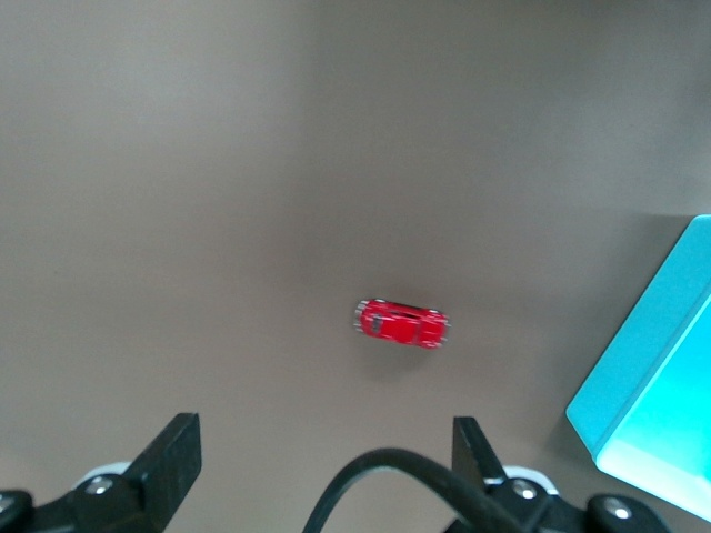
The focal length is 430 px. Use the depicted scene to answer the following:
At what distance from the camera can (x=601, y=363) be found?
0.481 m

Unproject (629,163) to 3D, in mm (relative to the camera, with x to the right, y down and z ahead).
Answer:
(274, -106, 431)

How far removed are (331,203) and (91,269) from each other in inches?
10.81

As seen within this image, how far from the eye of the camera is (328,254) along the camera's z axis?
458 millimetres

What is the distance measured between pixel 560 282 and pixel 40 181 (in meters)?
0.562

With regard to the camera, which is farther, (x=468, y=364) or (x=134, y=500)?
(x=468, y=364)

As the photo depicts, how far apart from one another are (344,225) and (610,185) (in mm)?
275

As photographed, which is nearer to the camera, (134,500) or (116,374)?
(134,500)

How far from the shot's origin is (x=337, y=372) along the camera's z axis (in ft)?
1.617

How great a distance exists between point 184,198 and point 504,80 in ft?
1.118

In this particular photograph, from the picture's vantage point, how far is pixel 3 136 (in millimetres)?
434

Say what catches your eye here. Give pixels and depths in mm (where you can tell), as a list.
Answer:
- toy [401,323]: 451 mm
- black cable [444,483]

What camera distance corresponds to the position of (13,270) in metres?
0.470

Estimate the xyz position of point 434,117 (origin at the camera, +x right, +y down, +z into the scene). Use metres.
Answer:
(0.075, -0.148, 0.420)

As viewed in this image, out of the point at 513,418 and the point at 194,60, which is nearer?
the point at 194,60

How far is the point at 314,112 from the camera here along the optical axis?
42.0 centimetres

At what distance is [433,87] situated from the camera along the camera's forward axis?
41.3 cm

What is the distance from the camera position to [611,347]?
1.563ft
